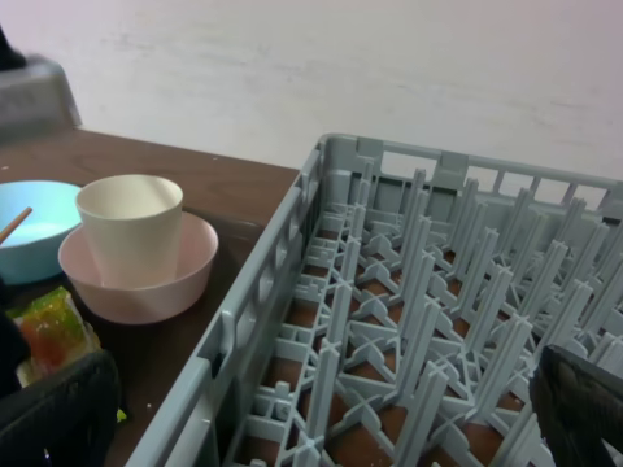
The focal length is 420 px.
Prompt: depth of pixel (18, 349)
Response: 0.183m

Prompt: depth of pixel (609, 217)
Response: 0.459m

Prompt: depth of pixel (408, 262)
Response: 0.394m

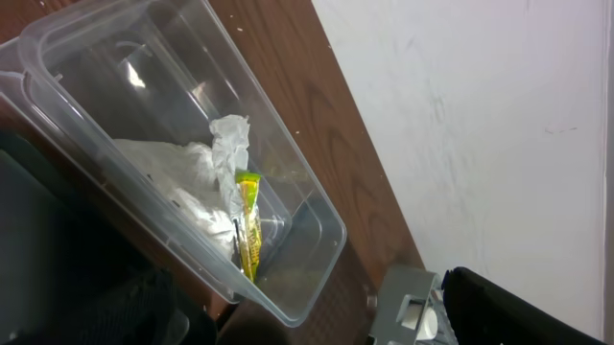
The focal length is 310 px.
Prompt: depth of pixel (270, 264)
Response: 0.411m

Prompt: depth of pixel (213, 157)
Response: 0.324m

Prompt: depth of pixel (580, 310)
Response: 0.656m

